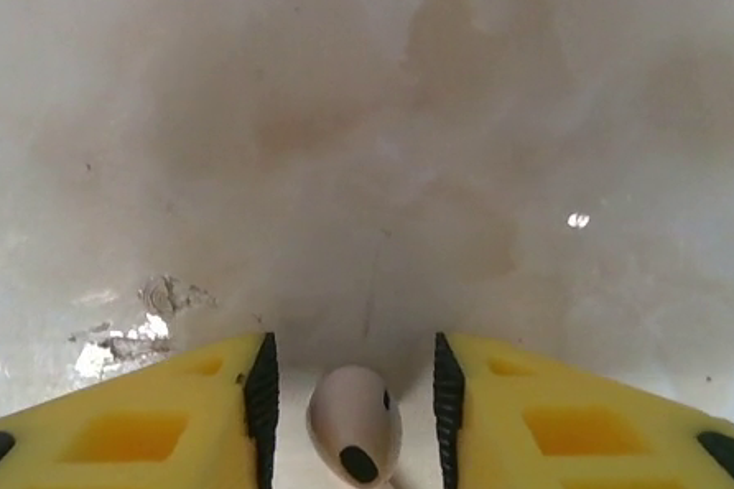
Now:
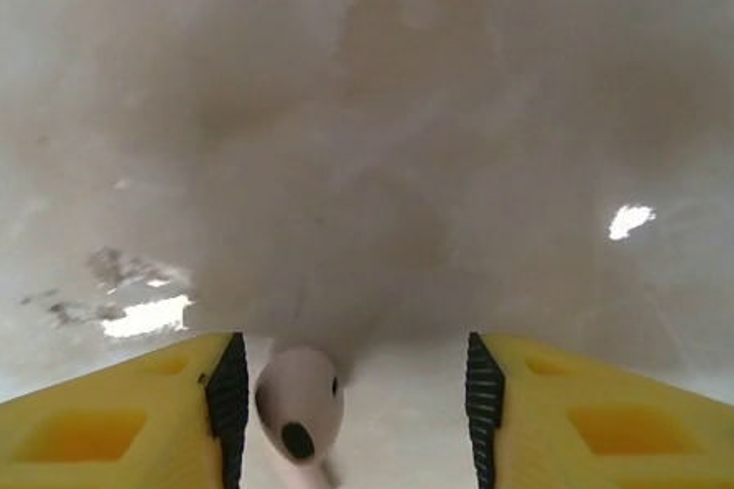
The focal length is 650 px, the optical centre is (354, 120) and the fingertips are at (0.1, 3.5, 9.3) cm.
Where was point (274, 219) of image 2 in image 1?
[339, 237]
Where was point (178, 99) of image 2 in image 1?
[236, 115]
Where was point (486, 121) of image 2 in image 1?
[555, 123]
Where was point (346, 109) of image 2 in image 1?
[415, 118]
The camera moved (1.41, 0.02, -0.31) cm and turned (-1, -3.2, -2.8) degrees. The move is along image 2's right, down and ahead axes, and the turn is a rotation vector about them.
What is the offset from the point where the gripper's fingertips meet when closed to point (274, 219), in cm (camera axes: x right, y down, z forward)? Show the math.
Same point in image 1: (339, 237)
Lens distortion: small
Corrected for the turn = (339, 237) rotated by (1, 3.2, 2.8) degrees = (370, 225)
Disparity in x = 370 - 274 = 96 px
Pixels from centre = 370 - 354 = 16 px
Depth = (focal length × move right - pixels from centre × move ahead) / disparity = (650 × 1.41 - 16 × (-0.31)) / 96 = (916.5 - (-4.96)) / 96 = 921.46 / 96 = 9.6 cm
Right of the camera = (x - centre x) × depth / focal length = (274 - 354) × 9.6 / 650 = -1.2 cm
Down from the camera = (y - centre y) × depth / focal length = (219 - 120) × 9.6 / 650 = 1.5 cm
From the fingertips = (right, down, depth) - fingertips = (-1.2, 1.5, 9.6) - (0.1, 3.5, 9.3) = (-1.3, -2.0, 0.3) cm
Between the fingers? maybe
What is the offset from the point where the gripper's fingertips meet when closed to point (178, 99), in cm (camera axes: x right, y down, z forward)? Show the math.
Same point in image 1: (236, 115)
Lens distortion: small
Corrected for the turn = (236, 115) rotated by (1, 3.2, 2.8) degrees = (274, 99)
Disparity in x = 274 - 178 = 96 px
Pixels from centre = 274 - 354 = -80 px
Depth = (focal length × move right - pixels from centre × move ahead) / disparity = (650 × 1.41 - (-80) × (-0.31)) / 96 = (916.5 - 24.8) / 96 = 891.7 / 96 = 9.3 cm
Right of the camera = (x - centre x) × depth / focal length = (178 - 354) × 9.3 / 650 = -2.5 cm
Down from the camera = (y - centre y) × depth / focal length = (99 - 120) × 9.3 / 650 = -0.3 cm
From the fingertips = (right, down, depth) - fingertips = (-2.5, -0.3, 9.3) - (0.1, 3.5, 9.3) = (-2.6, -3.8, 0.0) cm
Between the fingers? no
